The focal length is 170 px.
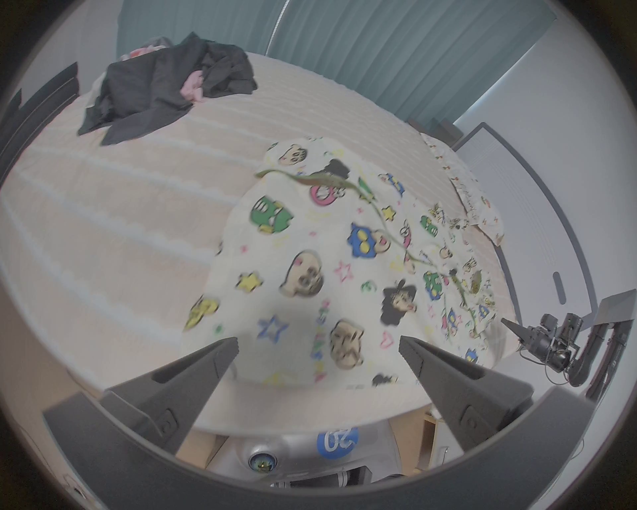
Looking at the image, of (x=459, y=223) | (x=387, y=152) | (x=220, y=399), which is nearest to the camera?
(x=220, y=399)

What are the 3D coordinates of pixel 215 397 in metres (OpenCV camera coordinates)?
(-0.082, 0.114, 0.100)

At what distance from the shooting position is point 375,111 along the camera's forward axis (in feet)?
2.330

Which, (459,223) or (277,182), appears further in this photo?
(459,223)

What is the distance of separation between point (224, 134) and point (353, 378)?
37.9 centimetres

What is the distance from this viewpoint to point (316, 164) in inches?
8.72

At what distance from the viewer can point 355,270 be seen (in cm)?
19.8

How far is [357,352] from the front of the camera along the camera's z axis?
0.161 m

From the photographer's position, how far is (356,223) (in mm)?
207

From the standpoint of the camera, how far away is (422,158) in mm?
625

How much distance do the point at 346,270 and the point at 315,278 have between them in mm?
39

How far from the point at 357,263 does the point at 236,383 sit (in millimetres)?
172

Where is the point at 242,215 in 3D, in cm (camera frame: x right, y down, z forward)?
(-8.3, -4.4, 17.9)

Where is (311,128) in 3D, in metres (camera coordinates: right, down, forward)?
(-0.014, -0.282, 0.329)

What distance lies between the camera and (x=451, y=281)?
11.27 inches

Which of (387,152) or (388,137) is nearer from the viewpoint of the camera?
(387,152)

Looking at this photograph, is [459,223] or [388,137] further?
[388,137]

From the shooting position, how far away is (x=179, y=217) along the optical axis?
0.148m

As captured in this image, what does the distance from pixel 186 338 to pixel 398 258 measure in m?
0.261

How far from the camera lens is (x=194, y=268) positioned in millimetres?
136

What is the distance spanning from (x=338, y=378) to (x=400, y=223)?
229 mm

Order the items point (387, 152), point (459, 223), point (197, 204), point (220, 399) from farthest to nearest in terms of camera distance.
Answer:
point (387, 152) > point (459, 223) > point (197, 204) > point (220, 399)

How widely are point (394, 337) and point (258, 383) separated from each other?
0.516ft
